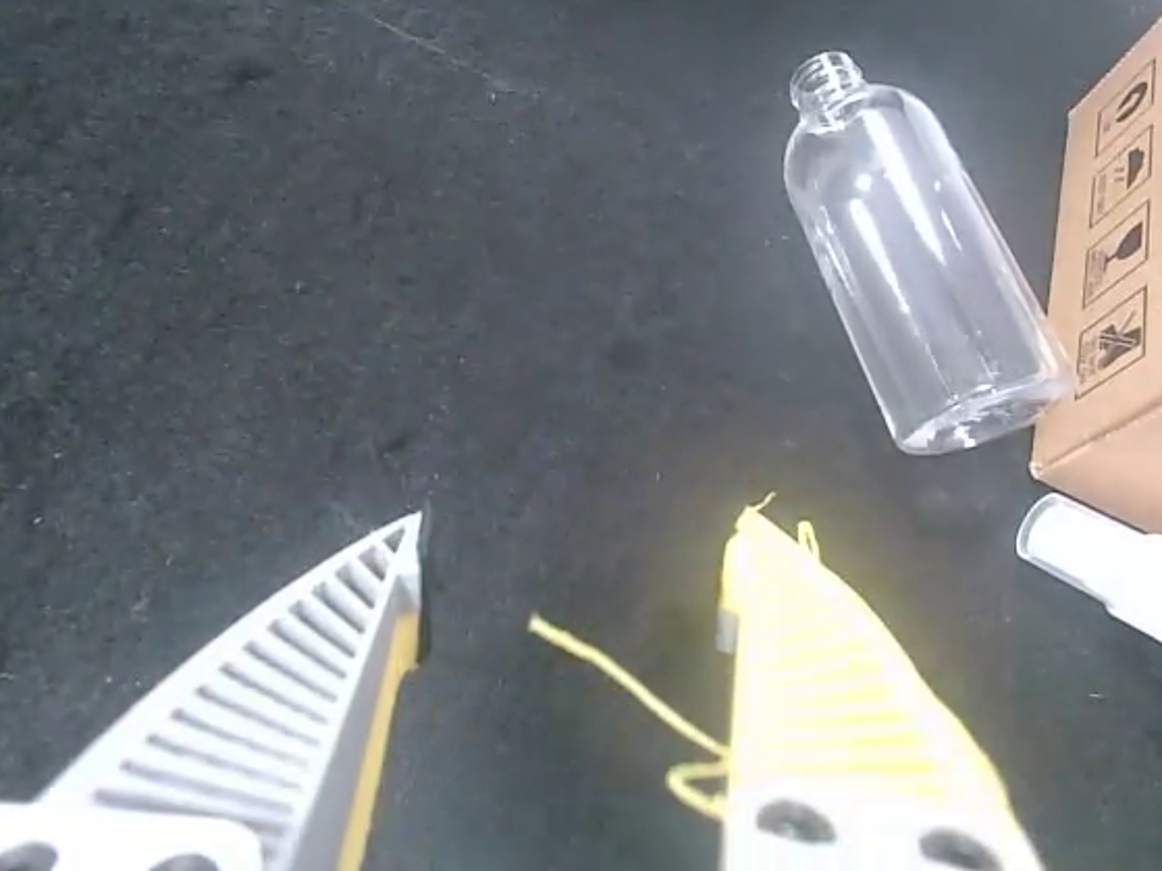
Prompt: What's the camera depth reading for the bare bottle? No need to be exact. Answer in a sentence.
Response: Looking through the camera, the bare bottle is about 22 cm away.

Prompt: The bare bottle length? No need to be exact. Answer in a sentence.
Response: The longest side of the bare bottle is approximately 11 cm.

